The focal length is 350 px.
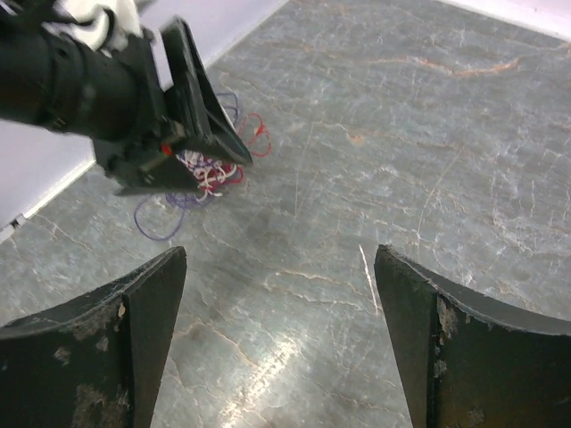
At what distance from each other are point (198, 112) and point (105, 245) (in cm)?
24.8

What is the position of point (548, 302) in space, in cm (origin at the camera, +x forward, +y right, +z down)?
(29.4, 22.5, 7.5)

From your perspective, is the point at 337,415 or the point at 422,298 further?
the point at 337,415

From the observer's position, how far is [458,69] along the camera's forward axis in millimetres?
429

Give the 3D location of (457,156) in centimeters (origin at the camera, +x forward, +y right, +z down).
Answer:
(37.4, 18.7, -6.3)

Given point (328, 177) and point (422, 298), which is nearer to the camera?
point (422, 298)

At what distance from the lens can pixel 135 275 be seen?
0.369ft

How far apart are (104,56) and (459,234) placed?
0.33 meters

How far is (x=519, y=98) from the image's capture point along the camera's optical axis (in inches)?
15.51

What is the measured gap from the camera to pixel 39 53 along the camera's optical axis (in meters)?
0.18

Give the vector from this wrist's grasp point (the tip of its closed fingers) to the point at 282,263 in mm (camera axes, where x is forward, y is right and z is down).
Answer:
(205, 1, 31)

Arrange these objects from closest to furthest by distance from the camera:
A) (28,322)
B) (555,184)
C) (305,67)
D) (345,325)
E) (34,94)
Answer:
(28,322) → (34,94) → (345,325) → (555,184) → (305,67)

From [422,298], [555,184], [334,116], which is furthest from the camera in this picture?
[334,116]

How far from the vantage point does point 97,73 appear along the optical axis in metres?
0.21

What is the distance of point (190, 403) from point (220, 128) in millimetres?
241

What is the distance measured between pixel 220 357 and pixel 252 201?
0.17 metres

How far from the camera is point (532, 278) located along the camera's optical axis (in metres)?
0.30

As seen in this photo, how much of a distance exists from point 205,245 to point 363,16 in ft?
1.32

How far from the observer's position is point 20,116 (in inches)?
7.43

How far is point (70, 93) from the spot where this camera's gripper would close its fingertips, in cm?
15.6

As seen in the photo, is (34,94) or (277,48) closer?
(34,94)

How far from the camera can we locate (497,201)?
343mm

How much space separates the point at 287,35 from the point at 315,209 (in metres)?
0.30

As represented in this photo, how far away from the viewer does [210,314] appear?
34.3 centimetres

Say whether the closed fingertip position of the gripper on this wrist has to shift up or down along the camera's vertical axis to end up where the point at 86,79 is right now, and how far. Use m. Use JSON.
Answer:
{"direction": "up", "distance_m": 0.097}

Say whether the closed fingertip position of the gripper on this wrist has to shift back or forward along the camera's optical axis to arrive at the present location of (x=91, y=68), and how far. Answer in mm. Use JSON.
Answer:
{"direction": "forward", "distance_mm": 56}

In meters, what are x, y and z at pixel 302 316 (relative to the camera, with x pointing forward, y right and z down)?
(0.326, 0.017, 0.095)
